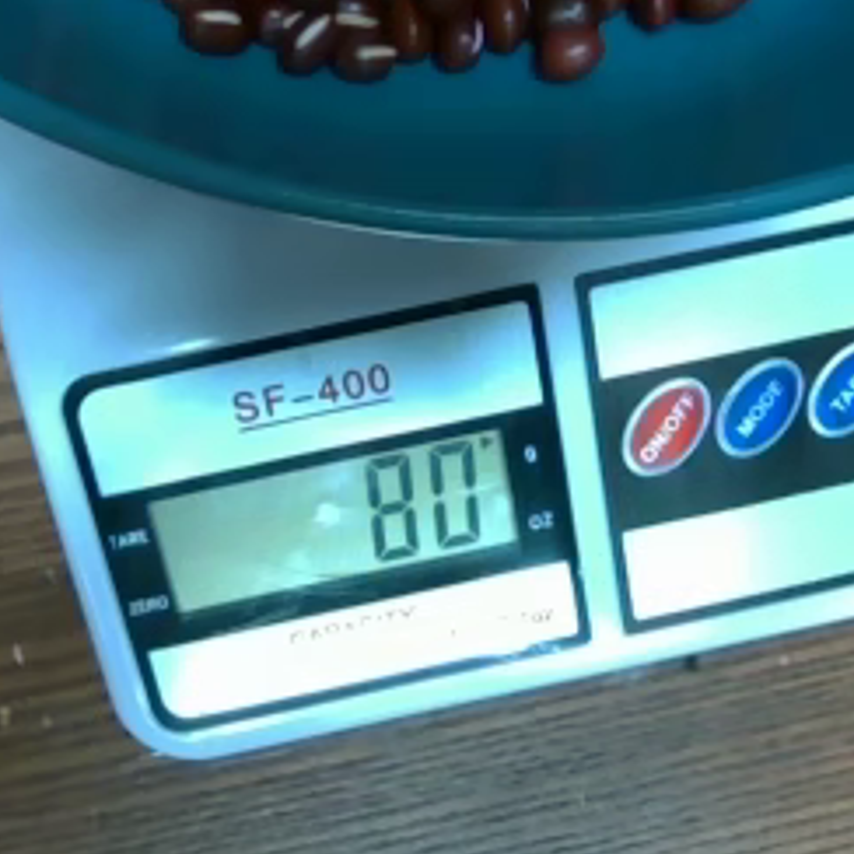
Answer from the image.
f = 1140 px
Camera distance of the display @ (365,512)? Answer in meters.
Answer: 0.170m.
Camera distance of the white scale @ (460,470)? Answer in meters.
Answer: 0.170m.
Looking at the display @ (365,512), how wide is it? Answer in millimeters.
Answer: 18mm.
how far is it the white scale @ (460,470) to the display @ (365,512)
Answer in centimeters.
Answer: 1.5cm.
